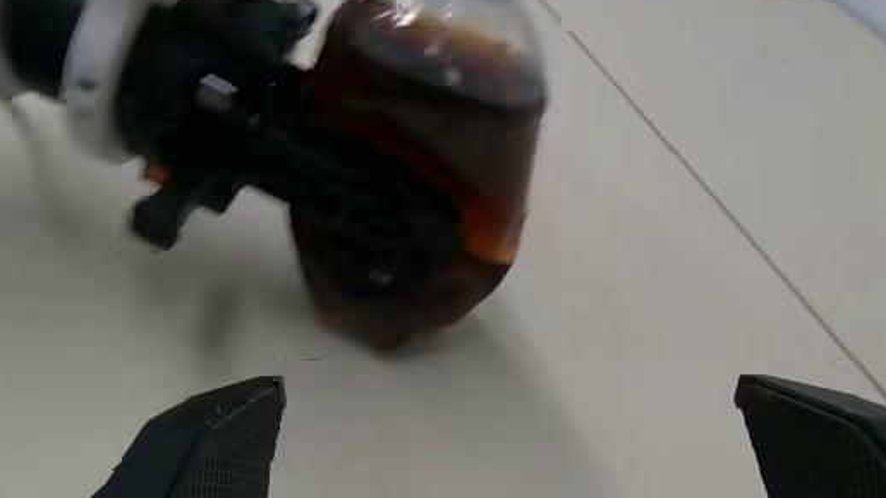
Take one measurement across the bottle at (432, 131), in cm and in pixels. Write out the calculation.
True size ≈ 6.8 cm
Edge pixels: (320, 119), (537, 143)
Apparent size = √((537 - 320)² + (143 - 119)²) = 218 px
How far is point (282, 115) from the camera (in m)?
0.203
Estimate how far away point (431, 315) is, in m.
0.239
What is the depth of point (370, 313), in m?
0.239
